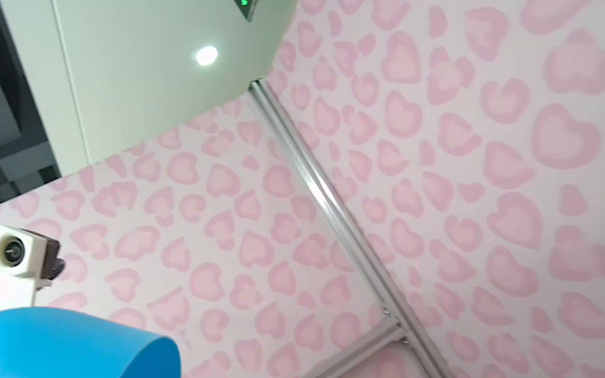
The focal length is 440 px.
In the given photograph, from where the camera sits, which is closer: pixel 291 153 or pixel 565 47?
pixel 565 47

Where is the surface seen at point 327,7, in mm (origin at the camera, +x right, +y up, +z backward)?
(29, 280, -791)

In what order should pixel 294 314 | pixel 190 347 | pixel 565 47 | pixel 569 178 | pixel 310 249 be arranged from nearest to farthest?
pixel 565 47
pixel 569 178
pixel 190 347
pixel 294 314
pixel 310 249

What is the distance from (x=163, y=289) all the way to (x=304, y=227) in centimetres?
31.1

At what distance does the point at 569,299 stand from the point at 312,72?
20.45 inches

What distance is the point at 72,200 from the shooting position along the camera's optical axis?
77.5 cm

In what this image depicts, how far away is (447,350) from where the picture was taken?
0.843 metres

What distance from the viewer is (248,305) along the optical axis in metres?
0.807

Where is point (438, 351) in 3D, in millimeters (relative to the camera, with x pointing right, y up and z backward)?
(238, -284, -857)

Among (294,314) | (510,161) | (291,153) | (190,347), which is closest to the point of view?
(510,161)

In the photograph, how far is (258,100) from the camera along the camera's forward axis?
0.981 metres

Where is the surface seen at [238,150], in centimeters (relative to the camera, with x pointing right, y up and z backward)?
(-14.3, 7.5, -93.7)

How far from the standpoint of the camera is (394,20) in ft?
2.304

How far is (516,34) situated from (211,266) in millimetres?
557

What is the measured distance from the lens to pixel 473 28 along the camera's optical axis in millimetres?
619

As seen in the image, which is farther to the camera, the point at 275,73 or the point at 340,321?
the point at 275,73

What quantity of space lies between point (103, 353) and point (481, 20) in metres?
0.594

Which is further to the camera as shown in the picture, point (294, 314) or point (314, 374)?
point (294, 314)

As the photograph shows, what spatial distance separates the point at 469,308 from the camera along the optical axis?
770 mm

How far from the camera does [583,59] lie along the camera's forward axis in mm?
542

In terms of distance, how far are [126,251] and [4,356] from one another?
68.0 cm

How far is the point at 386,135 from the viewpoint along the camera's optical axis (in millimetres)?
783

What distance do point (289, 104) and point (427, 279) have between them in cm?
42.4
